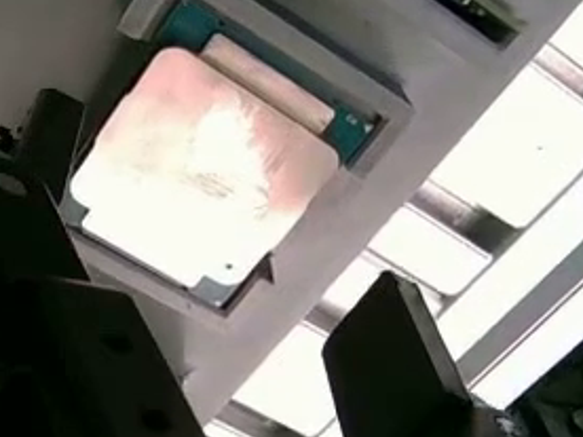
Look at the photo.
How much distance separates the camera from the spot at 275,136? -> About 6.4 inches
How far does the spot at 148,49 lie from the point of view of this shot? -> About 6.5 inches
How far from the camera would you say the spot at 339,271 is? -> About 7.8 inches
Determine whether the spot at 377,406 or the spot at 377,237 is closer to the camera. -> The spot at 377,406
